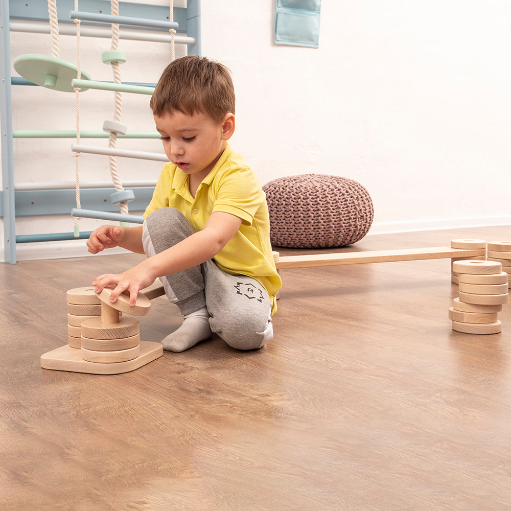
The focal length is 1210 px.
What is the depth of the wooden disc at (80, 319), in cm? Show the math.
Endpoints: (67, 316), (100, 317)
Actual span ≈ 5.5 cm
Span in pixels = sqrt((100 - 67)^2 + (317 - 316)^2) = 33 px
Distance = focal length * actual span / span in pixels = 1210 * 5.5 / 33 = 201.7 cm
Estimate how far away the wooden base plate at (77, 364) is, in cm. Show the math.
Endpoints: (40, 361), (162, 355)
Actual span ≈ 19.6 cm
Span in pixels = sqrt((162 - 40)^2 + (361 - 355)^2) = 122 px
Distance = focal length * actual span / span in pixels = 1210 * 19.6 / 122 = 194.4 cm
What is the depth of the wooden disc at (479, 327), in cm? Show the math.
Endpoints: (452, 328), (501, 326)
Actual span ≈ 8.8 cm
Span in pixels = sqrt((501 - 452)^2 + (328 - 326)^2) = 49 px
Distance = focal length * actual span / span in pixels = 1210 * 8.8 / 49 = 217.3 cm
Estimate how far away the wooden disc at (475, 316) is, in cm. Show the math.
Endpoints: (448, 313), (497, 320)
Actual span ≈ 8.7 cm
Span in pixels = sqrt((497 - 448)^2 + (320 - 313)^2) = 49 px
Distance = focal length * actual span / span in pixels = 1210 * 8.7 / 49 = 214.8 cm
